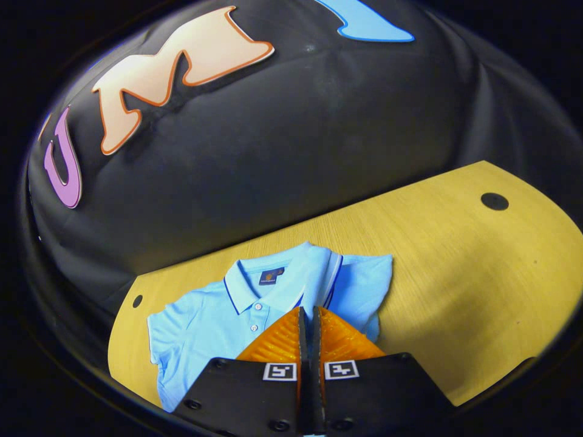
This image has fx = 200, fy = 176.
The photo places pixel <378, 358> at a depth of 2.2 inches.
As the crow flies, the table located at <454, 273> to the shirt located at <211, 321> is 13.0 inches.
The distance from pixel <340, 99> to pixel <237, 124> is 6.4 inches.
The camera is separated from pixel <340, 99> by 9.4 inches.
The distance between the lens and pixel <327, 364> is 2.3 inches.
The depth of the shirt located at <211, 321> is 9.2 inches.
